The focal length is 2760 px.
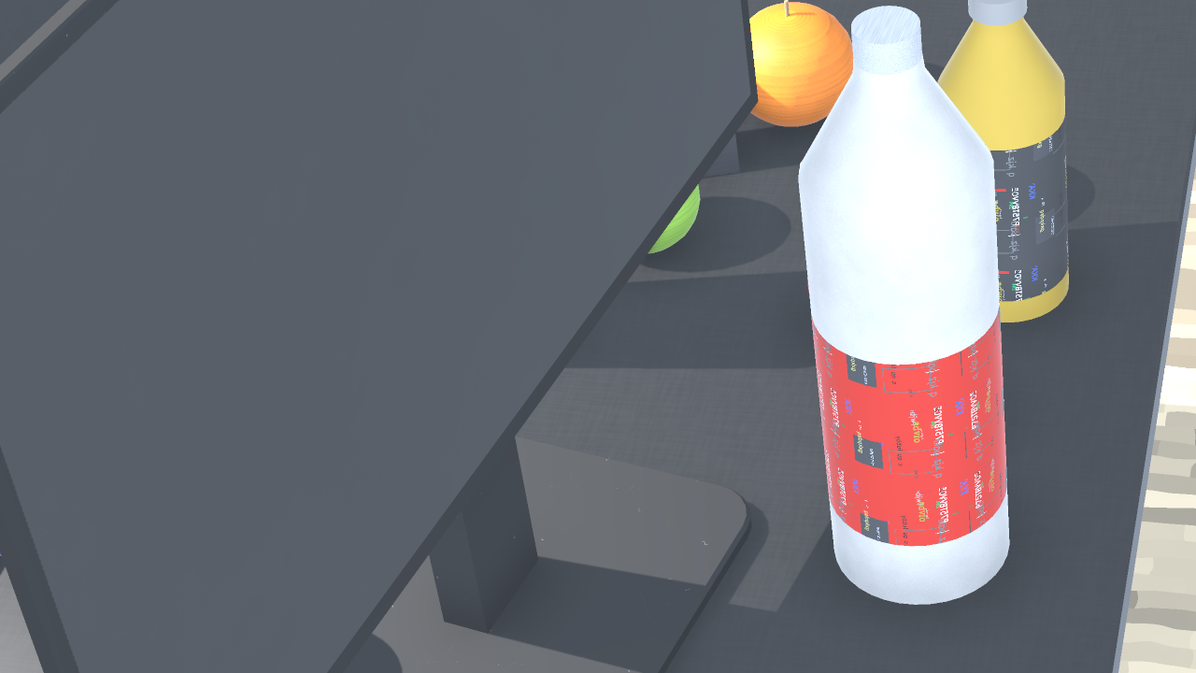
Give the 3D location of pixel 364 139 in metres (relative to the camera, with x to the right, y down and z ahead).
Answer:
(-0.097, -0.081, 1.144)

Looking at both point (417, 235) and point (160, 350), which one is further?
point (417, 235)

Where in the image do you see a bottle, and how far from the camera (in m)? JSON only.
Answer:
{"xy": [1022, 149], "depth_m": 1.443}

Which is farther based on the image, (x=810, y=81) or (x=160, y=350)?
(x=810, y=81)

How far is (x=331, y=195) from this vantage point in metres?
1.129

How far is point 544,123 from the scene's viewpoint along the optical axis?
1289 mm

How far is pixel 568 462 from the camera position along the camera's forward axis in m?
1.458

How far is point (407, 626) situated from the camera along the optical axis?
4.520 ft

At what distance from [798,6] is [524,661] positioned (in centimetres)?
49.8

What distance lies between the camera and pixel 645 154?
4.586ft

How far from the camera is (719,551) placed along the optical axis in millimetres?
1391

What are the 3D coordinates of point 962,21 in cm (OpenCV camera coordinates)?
(23.1, -20.0, 175.0)

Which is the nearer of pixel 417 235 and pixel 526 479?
pixel 417 235

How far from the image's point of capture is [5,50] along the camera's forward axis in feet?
6.122

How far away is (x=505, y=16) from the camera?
1.233m

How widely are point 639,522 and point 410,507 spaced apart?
0.201 m

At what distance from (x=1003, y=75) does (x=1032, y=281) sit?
0.431 ft

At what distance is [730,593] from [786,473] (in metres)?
0.091
